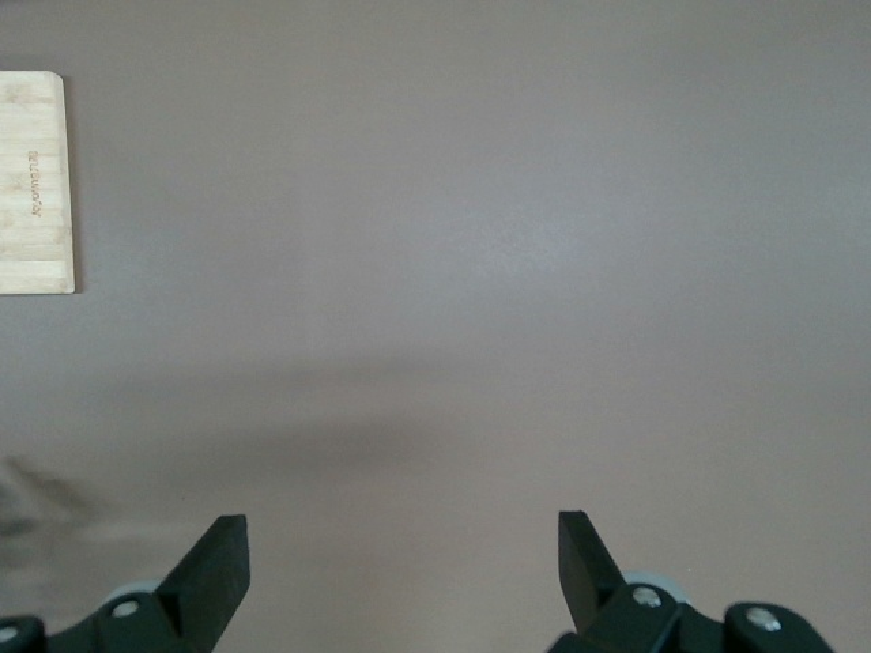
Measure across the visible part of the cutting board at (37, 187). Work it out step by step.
Physical size ~ 23.8 cm
Opposite edges: (37, 72), (37, 293)
Size in pixels = 293 - 72 = 221 px
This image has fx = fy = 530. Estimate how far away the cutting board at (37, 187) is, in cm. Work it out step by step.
Distance = focal length * physical size / size in pixels = 530 * 23.8 / 221 = 57.1 cm
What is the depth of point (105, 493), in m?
0.61
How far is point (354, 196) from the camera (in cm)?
58.9
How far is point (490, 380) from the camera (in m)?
0.60
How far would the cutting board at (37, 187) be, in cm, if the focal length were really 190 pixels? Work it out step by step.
Distance = focal length * physical size / size in pixels = 190 * 23.8 / 221 = 20.5 cm
